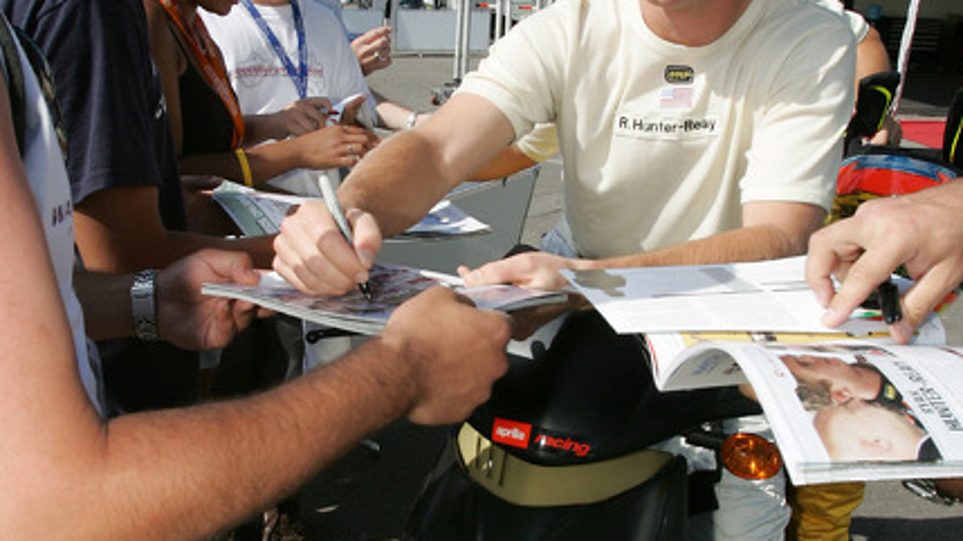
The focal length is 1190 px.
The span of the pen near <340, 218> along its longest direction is 0.14 m.
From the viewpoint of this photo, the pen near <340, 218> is 1.23 m away.
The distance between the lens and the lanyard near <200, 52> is 2.29 m.
